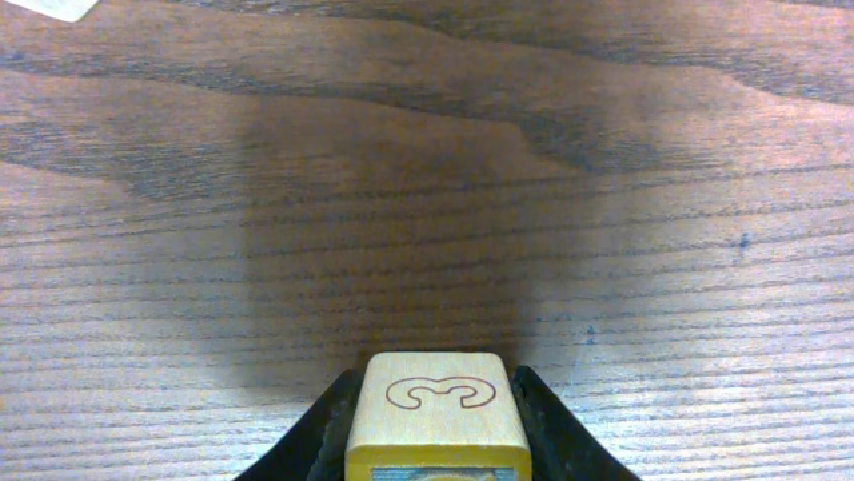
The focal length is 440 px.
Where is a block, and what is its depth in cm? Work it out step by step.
Position in the image: (437, 432)
Opposite edges: (355, 416), (519, 416)
Span in pixels = 519 - 355 = 164 px
Real span ~ 2.9 cm
Distance from the camera = focal length * real span / span in pixels = 440 * 2.9 / 164 = 7.8 cm
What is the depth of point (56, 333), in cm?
9.2
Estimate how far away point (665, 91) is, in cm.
8.7
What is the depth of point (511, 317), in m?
0.10
